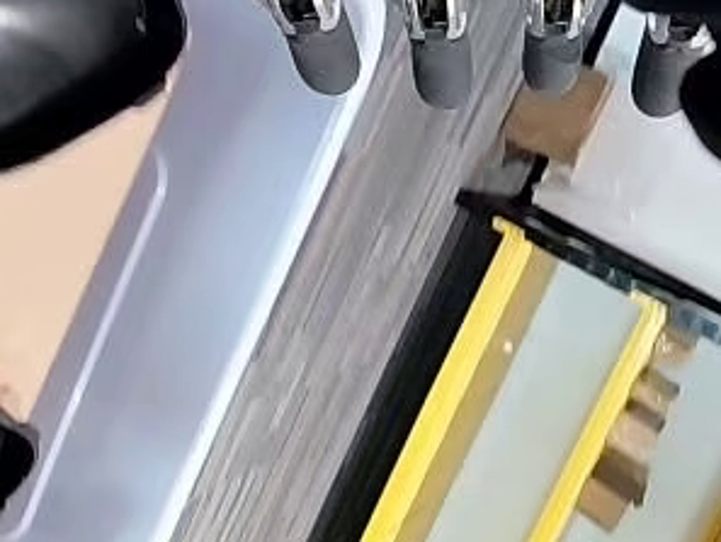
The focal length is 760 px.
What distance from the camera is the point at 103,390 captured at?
41.3 cm

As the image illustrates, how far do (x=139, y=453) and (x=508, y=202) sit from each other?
3.528 feet

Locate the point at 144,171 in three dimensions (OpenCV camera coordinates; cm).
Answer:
(-10.0, -4.8, 37.9)

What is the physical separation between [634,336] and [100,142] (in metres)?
1.035

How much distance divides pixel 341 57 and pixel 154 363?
269 millimetres

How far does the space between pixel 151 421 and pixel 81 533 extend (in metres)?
0.070

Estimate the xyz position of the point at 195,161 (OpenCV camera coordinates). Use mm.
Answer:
(-79, -54, 387)

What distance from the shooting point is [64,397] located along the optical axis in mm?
414

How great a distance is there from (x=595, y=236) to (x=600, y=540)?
1.780ft

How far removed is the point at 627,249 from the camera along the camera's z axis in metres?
1.295

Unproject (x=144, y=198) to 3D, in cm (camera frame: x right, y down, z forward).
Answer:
(-10.2, -3.6, 38.9)

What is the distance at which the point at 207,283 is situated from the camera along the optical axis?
1.288 feet

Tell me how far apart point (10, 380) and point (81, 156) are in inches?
4.14

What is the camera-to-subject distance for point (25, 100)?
1.016ft

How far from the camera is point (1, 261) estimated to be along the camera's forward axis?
335mm

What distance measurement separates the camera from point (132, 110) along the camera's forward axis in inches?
13.66

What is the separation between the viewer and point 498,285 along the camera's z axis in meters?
1.359

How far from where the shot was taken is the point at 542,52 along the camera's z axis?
0.170 metres
